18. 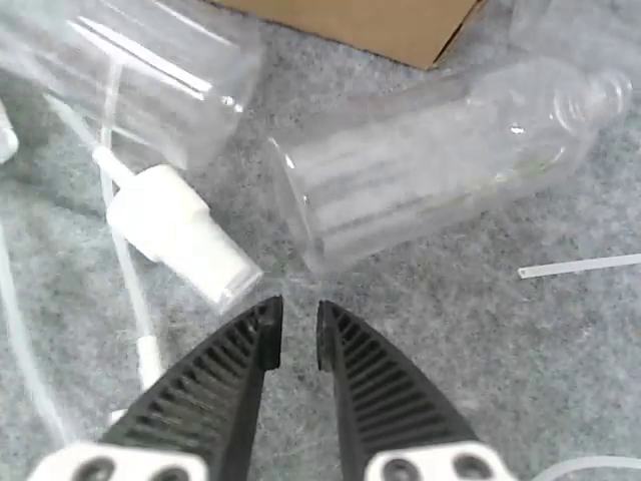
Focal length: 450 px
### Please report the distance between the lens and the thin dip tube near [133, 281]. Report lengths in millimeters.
137 mm, roughly.

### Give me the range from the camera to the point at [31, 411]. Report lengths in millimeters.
The depth is 129 mm.

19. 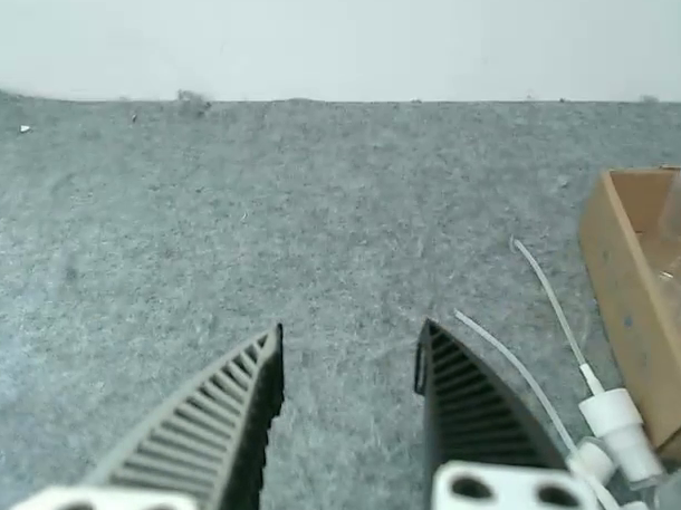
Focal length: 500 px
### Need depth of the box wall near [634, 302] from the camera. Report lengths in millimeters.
Approximately 226 mm.

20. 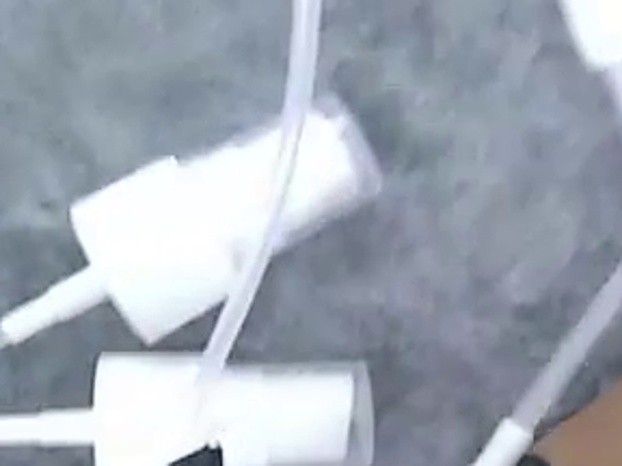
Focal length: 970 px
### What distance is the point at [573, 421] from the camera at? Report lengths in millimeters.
The camera is 165 mm from the point at [573, 421].

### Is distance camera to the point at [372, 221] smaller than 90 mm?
nope

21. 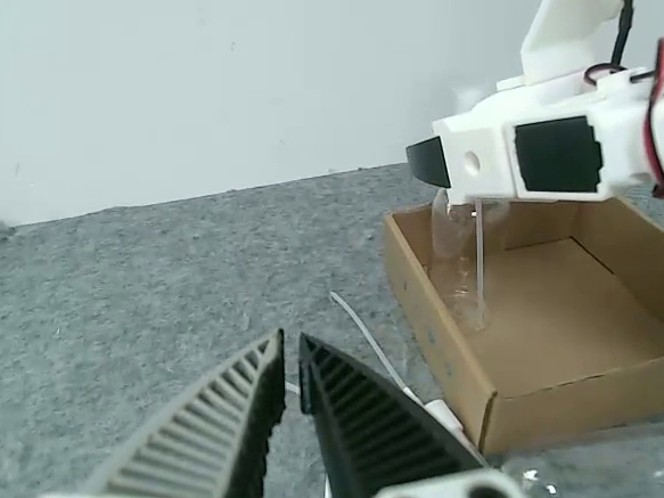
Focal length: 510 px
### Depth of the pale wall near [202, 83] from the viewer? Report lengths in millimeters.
About 437 mm.

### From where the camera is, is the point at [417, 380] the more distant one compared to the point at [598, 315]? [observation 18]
nope

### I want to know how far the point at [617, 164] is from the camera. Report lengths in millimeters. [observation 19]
331 mm.

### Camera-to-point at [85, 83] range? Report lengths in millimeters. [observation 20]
It's roughly 150 mm from the lens.

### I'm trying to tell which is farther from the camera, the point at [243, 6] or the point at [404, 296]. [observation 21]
The point at [243, 6] is further away.

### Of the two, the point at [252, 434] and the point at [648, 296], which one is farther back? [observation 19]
The point at [648, 296] is further away.

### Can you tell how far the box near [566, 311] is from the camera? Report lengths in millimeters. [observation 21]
Maybe 314 mm.

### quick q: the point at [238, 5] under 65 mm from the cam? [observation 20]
nope

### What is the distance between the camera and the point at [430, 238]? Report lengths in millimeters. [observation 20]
I'd say 155 mm.

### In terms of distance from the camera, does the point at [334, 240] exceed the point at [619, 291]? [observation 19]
yep

